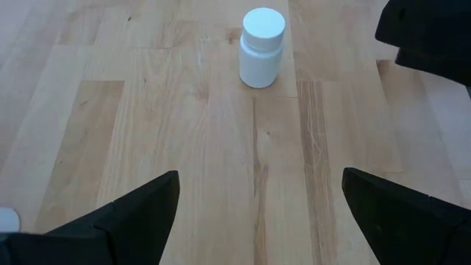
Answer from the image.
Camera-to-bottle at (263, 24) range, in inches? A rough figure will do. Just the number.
8
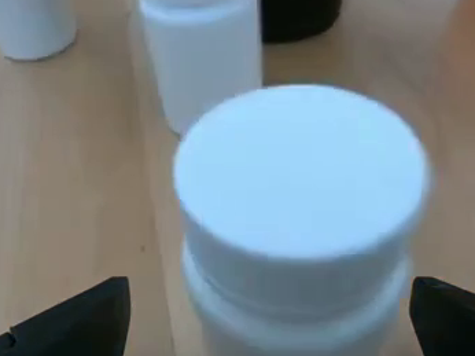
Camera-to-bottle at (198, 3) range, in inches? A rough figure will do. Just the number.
5
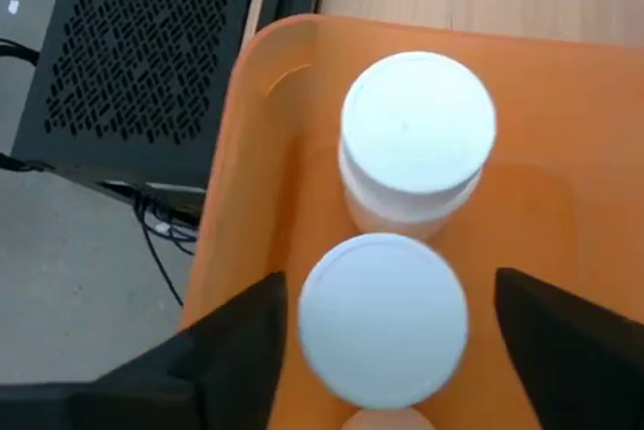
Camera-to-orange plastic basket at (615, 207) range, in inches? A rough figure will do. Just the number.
6
